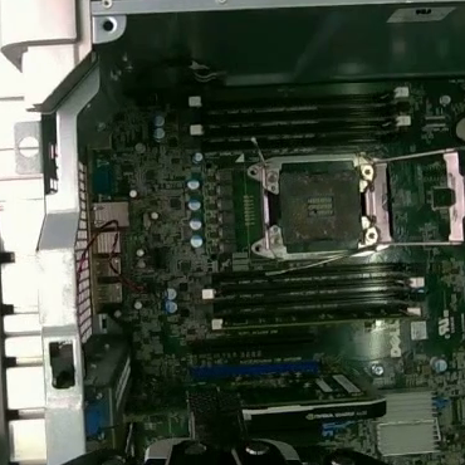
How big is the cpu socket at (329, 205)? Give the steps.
Physical size ~ 8.9 cm
Edges: (263, 209), (388, 203)
Size in the image = sqrt((388 - 263)**2 + (209 - 203)**2) = 125 px
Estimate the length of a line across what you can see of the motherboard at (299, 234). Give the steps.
Physical size ~ 26.6 cm
Edges: (294, 88), (308, 452)
Size in the image = sqrt((308 - 294)**2 + (452 - 88)**2) = 364 px
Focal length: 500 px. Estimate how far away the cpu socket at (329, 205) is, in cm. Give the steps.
Distance = focal length * physical size / size in the image = 500 * 8.9 / 125 = 35.6 cm
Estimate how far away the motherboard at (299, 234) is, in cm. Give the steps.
Distance = focal length * physical size / size in the image = 500 * 26.6 / 364 = 36.5 cm
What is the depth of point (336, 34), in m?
0.27
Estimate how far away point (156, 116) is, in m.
0.36
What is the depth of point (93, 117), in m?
0.26
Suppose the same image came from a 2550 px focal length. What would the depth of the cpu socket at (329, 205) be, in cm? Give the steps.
Distance = focal length * physical size / size in the image = 2550 * 8.9 / 125 = 181.6 cm
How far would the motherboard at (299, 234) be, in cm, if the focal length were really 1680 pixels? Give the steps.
Distance = focal length * physical size / size in the image = 1680 * 26.6 / 364 = 122.8 cm
